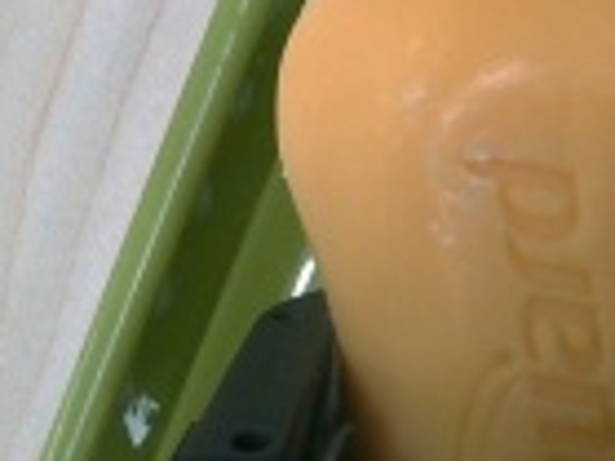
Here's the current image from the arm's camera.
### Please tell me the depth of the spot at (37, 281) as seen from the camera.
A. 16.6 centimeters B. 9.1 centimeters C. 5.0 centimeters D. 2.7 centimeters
A

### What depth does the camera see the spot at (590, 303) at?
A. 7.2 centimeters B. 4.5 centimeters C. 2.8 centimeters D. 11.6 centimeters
A

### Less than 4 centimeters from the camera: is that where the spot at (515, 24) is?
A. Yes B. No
B

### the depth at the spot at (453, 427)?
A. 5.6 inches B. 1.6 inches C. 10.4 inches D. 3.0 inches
D

